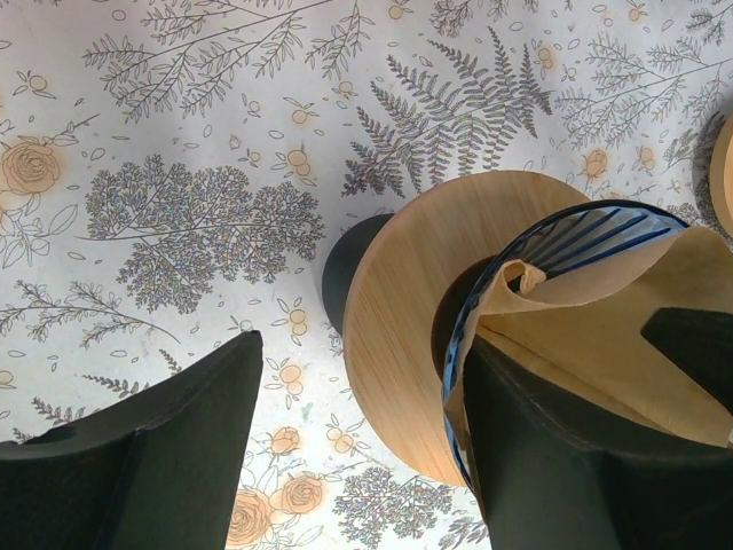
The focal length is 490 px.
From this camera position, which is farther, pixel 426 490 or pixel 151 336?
pixel 426 490

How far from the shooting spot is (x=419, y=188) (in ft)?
1.039

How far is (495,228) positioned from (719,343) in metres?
0.076

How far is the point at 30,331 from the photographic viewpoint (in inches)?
10.56

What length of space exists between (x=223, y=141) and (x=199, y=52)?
5.0 cm

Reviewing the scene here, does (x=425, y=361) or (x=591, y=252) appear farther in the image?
(x=425, y=361)

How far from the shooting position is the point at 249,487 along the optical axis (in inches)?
12.20

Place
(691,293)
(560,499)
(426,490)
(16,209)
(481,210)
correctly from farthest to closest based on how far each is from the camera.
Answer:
1. (426,490)
2. (16,209)
3. (481,210)
4. (691,293)
5. (560,499)

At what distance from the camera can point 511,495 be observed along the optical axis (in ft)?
0.320

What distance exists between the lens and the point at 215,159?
0.929 ft

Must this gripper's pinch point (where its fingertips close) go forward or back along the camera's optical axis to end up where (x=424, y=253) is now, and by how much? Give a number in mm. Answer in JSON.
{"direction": "forward", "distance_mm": 20}

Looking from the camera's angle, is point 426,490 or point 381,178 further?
point 426,490

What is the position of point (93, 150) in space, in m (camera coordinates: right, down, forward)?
(-0.148, -0.067, 0.267)

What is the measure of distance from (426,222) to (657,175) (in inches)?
11.16

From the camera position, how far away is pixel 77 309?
273mm

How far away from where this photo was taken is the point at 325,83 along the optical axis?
0.294m

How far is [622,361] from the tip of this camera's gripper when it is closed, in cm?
8.2

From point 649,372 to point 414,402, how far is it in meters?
0.076

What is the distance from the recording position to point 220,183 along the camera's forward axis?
285 millimetres

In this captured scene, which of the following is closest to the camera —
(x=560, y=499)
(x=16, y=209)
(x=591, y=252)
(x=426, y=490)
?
(x=560, y=499)

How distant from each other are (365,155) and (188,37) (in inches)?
4.67

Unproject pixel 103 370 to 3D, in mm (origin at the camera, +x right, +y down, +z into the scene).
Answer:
(-150, 55, 280)

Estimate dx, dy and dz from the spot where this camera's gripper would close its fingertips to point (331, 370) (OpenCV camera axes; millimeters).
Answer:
(-21, 41, 166)

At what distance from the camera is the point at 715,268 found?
5.29 inches

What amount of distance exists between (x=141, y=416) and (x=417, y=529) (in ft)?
1.027

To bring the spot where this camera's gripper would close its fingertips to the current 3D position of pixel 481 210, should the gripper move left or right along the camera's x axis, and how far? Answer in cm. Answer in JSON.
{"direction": "right", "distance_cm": 4.2}

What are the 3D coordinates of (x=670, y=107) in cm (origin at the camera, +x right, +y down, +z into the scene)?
(22.4, -12.4, 36.0)
